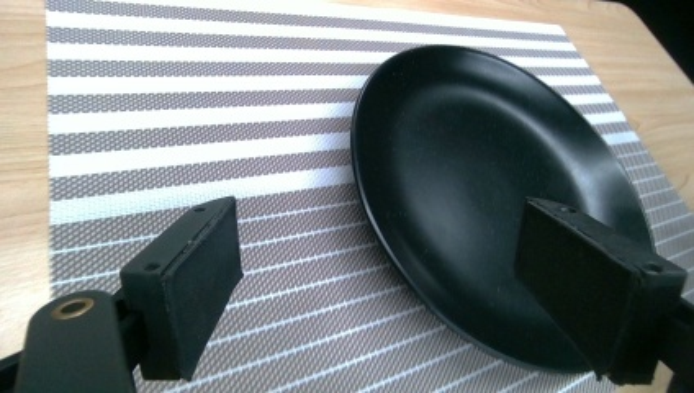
Between the spot at pixel 617,128 and the bare placemat @ 205,123, the one closer to the camera is the bare placemat @ 205,123.
Relative to the camera, the spot at pixel 272,67 sits at a depth of 221 mm.
Relative to the camera, the spot at pixel 169,182 sits at a depth of 169 mm.
Measured from the camera, the spot at pixel 418,33 is 290 mm away.
The spot at pixel 377,375 lies at roughly 163 mm from the camera.
